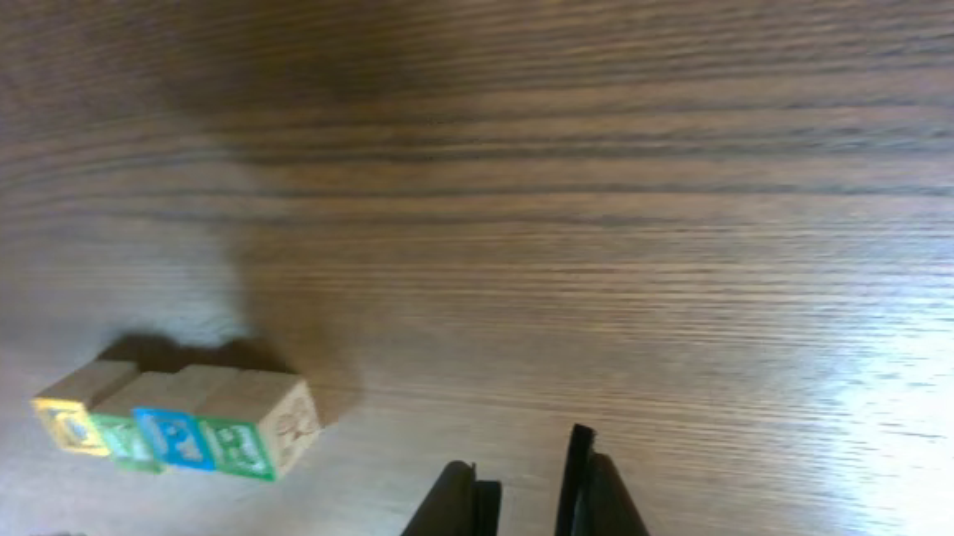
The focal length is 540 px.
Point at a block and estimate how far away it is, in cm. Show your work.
Position in the image: (65, 401)
Endpoints: (63, 447), (95, 362)
Size in pixels = √((95 − 63)² + (447 − 362)²) = 91 px
Actual size ≈ 3.9 cm
Distance = focal length × actual size ÷ size in pixels = 540 × 3.9 ÷ 91 = 23.1 cm
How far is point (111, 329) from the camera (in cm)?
24.0
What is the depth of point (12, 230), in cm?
22.9
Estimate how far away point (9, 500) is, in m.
0.359
